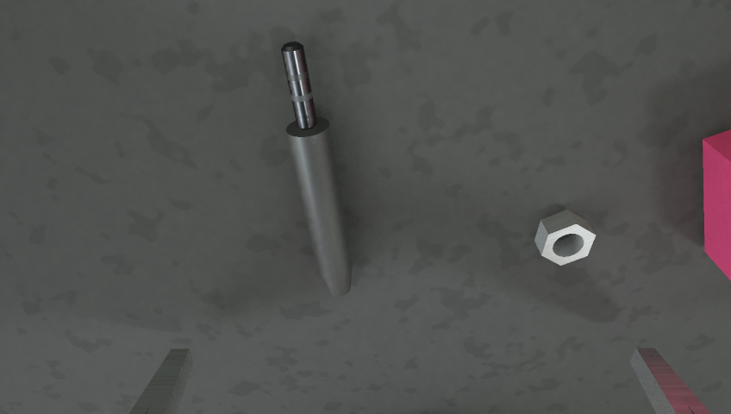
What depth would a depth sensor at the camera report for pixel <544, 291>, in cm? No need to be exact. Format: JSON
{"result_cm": 11}
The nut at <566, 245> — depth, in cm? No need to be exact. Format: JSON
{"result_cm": 10}
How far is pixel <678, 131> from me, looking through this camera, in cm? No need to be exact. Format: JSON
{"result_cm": 9}
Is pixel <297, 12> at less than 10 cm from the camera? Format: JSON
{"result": true}
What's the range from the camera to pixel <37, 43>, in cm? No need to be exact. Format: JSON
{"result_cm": 8}
